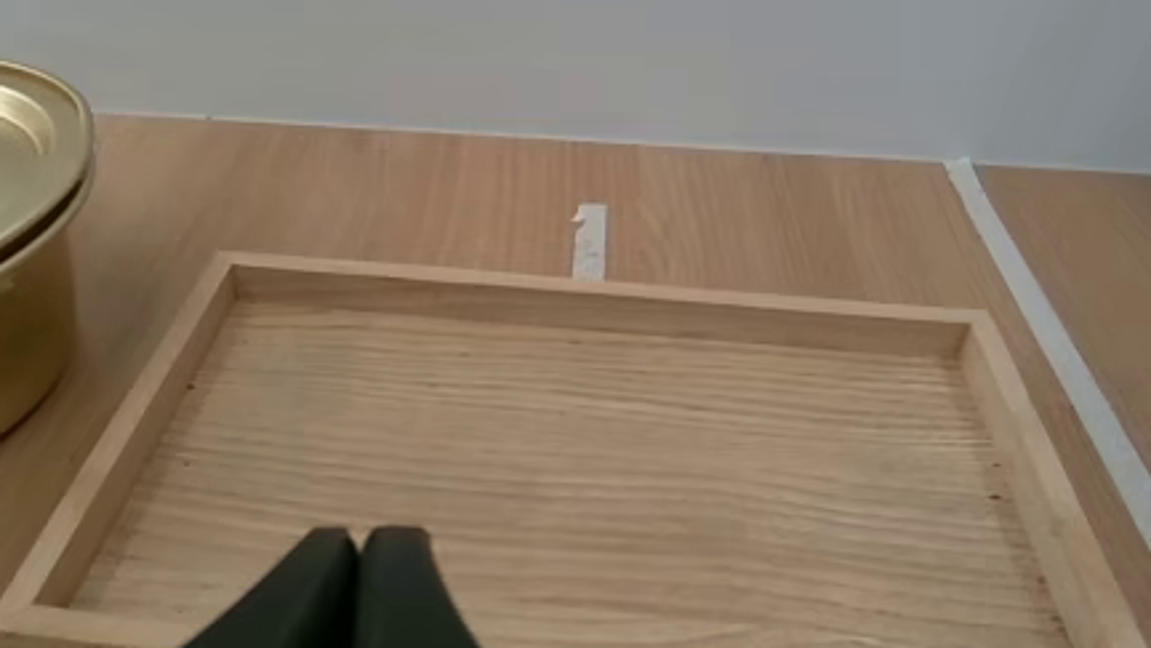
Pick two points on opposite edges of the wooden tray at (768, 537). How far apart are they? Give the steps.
Physical size ≈ 25.9 cm
Opposite edges: (89, 461), (1113, 579)
Apparent size = √((1113 − 89)² + (579 − 461)²) = 1031 px
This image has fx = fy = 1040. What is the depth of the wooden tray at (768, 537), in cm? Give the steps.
Depth = focal length × physical size / apparent size = 1040 × 25.9 / 1031 = 26.1 cm
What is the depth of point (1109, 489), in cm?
30.1
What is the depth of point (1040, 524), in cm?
26.8
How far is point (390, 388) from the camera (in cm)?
32.5
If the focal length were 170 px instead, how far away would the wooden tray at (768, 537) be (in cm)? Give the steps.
Depth = focal length × physical size / apparent size = 170 × 25.9 / 1031 = 4.3 cm
